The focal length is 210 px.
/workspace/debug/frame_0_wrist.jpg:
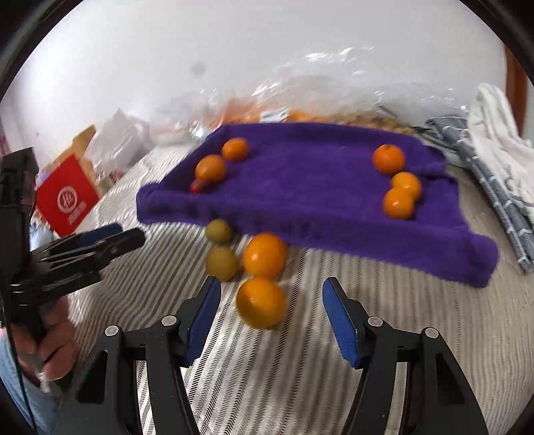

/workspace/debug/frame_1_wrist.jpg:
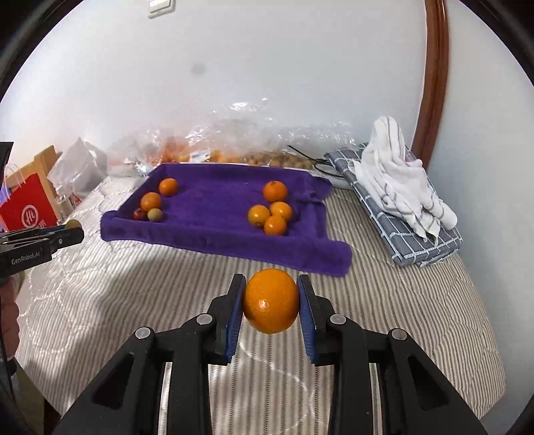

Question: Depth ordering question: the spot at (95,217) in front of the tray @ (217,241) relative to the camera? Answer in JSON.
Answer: {"estimate": false}

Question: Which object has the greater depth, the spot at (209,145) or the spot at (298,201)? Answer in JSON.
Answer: {"estimate": "spot at (209,145)"}

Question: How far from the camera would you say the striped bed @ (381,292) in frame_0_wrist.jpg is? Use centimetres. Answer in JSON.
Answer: {"estimate_cm": 13.6}

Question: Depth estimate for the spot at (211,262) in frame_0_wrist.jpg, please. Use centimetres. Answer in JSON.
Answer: {"estimate_cm": 15.3}

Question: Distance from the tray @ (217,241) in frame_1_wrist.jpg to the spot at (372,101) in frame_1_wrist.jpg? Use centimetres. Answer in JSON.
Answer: {"estimate_cm": 54.2}

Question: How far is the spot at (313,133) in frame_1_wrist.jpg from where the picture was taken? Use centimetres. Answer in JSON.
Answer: {"estimate_cm": 40.9}

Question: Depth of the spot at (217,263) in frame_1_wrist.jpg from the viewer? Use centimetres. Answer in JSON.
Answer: {"estimate_cm": 26.7}

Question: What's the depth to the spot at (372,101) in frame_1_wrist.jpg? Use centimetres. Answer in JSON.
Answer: {"estimate_cm": 44.4}

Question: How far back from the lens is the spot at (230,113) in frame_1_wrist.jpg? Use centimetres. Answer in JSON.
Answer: {"estimate_cm": 46.0}

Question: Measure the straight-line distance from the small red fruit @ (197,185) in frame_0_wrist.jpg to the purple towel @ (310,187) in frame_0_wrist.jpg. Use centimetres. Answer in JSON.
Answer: {"estimate_cm": 13.2}

